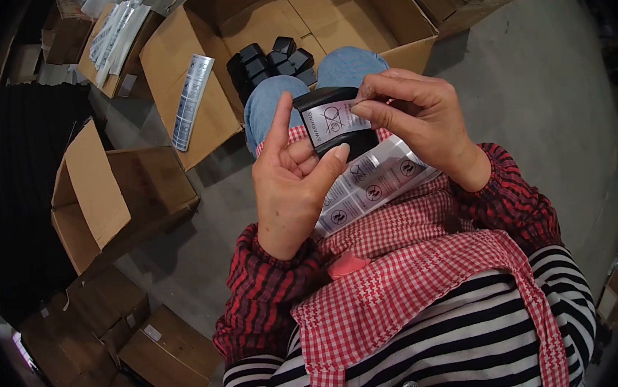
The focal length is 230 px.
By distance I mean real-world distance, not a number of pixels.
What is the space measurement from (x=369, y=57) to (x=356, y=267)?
0.320m

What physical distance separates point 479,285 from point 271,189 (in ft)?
0.710

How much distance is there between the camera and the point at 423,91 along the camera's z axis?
0.480 feet

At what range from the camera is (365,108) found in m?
0.180

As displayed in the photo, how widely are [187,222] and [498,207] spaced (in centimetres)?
104.8

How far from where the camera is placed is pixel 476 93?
2.082 feet

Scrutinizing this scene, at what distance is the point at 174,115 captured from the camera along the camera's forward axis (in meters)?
0.544

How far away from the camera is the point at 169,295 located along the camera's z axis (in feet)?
3.447

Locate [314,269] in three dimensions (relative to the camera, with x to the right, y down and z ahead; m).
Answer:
(0.005, 0.074, 0.211)

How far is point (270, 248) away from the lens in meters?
0.196

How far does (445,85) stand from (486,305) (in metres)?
0.186

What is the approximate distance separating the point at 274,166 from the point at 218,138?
0.435 m

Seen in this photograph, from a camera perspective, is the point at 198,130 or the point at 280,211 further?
the point at 198,130

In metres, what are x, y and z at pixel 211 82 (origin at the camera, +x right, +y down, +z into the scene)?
(-0.260, -0.293, 0.503)

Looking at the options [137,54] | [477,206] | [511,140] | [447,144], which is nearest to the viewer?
[447,144]

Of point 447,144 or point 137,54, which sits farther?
point 137,54

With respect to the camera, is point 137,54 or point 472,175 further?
point 137,54

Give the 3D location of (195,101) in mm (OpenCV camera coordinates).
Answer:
(-307, -250, 516)

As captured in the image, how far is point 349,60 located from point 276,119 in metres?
0.203

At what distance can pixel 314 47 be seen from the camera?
646 mm

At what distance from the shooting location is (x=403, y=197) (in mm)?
326

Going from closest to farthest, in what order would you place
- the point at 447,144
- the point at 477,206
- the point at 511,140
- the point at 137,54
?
the point at 447,144, the point at 477,206, the point at 137,54, the point at 511,140

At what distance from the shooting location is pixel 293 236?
18.8 cm
